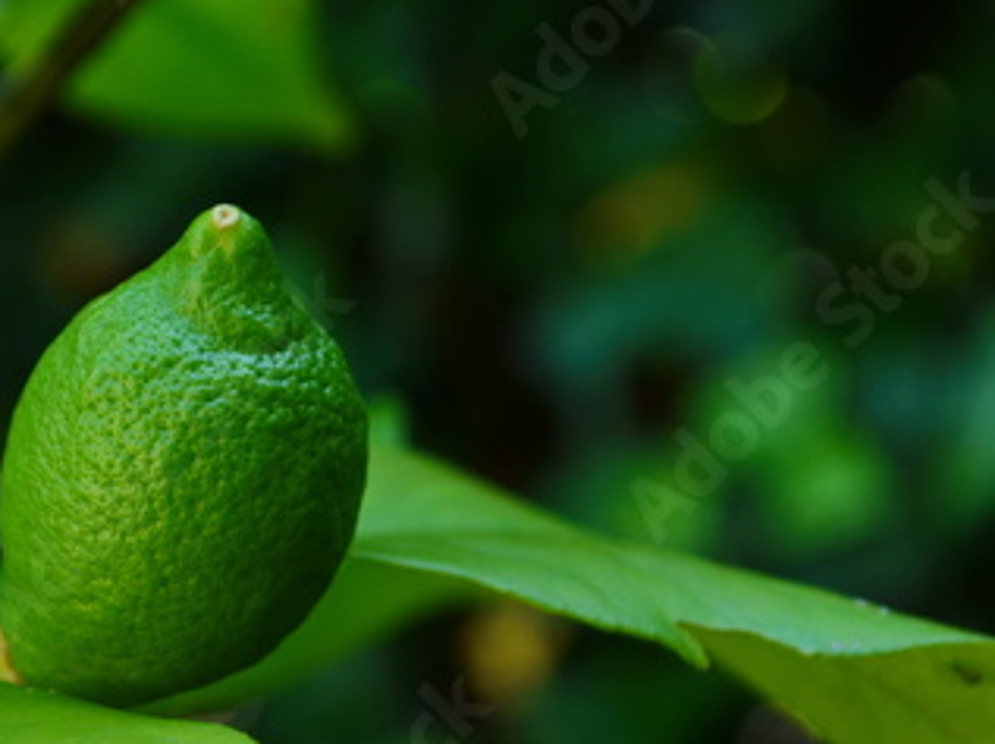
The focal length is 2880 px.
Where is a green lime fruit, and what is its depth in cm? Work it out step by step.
Position in the image: (180, 475)
Edge pixels: (92, 695), (262, 230)
Size in pixels = sqrt((262 - 92)^2 + (695 - 230)^2) = 495 px
Physical size ≈ 5.7 cm
Depth = focal length * physical size / size in pixels = 2880 * 5.7 / 495 = 33.2 cm
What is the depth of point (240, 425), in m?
0.328
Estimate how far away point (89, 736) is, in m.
0.330
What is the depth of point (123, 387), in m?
0.330
